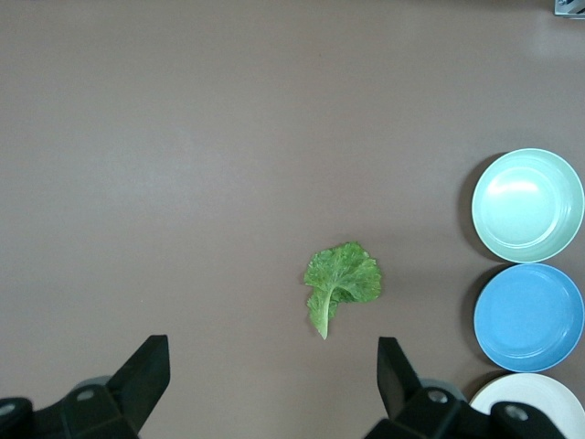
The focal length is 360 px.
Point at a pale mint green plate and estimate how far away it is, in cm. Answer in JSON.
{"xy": [528, 201], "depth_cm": 62.6}
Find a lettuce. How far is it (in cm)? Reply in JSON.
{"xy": [342, 273], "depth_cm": 61.8}
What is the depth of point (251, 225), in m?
0.627
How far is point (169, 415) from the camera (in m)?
0.650
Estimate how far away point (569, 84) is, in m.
0.621
